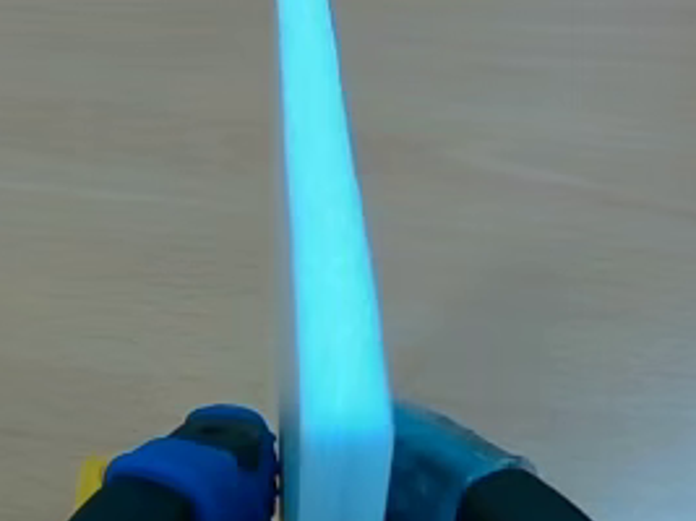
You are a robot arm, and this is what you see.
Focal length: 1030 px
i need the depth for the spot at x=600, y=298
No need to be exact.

9 in

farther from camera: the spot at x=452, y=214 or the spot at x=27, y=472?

the spot at x=452, y=214

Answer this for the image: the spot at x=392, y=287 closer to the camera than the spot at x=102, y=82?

yep

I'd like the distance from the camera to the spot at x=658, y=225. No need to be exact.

10 in

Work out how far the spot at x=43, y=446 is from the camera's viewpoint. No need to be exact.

7 in

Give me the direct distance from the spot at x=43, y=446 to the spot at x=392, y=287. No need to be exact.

3 in

